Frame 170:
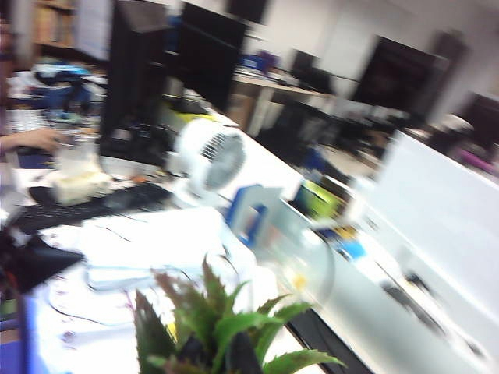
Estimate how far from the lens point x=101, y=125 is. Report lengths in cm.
Approximately 101.9cm

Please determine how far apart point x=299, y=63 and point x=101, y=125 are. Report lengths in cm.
Approximately 403.7cm

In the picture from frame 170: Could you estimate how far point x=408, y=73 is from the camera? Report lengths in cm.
Approximately 466.4cm

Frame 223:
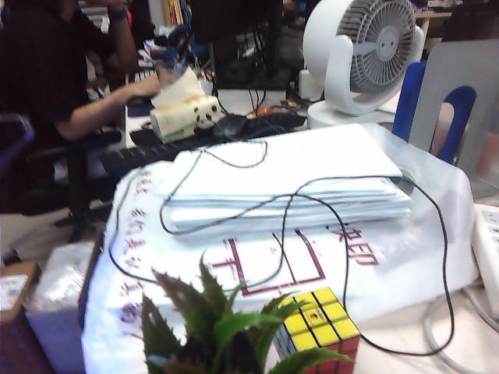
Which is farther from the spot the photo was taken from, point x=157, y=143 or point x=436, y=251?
Point x=157, y=143

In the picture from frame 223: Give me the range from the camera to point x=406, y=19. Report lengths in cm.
Approximately 69.5cm

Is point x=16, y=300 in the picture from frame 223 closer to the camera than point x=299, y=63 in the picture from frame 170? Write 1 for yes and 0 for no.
1

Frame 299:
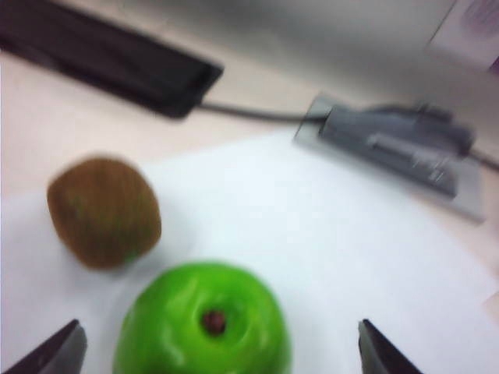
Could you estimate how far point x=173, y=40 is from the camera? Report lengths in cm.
Approximately 40.6cm

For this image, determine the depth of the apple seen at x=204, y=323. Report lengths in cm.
Approximately 13.5cm

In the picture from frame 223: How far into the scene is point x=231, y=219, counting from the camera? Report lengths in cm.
Approximately 44.0cm

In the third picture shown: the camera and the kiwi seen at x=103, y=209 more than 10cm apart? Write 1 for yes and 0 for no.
1

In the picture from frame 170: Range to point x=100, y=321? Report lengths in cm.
Approximately 69.7cm

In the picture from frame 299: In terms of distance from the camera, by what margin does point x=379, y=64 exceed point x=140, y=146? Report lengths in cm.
Approximately 8.6cm

